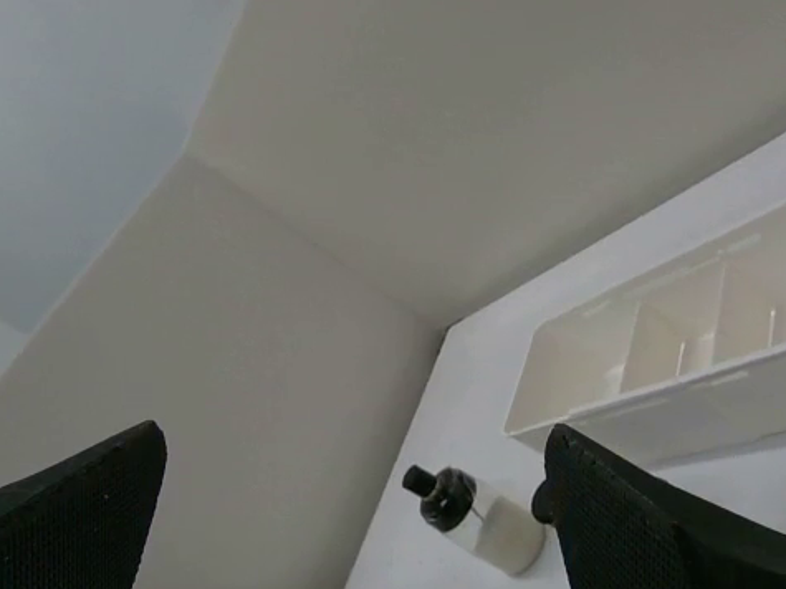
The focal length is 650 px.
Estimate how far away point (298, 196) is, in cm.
105.7
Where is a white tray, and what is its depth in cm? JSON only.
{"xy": [733, 305], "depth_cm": 50.3}
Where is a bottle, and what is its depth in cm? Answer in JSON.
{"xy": [480, 520], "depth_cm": 59.2}
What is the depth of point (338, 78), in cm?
84.0
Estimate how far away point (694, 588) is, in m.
0.08
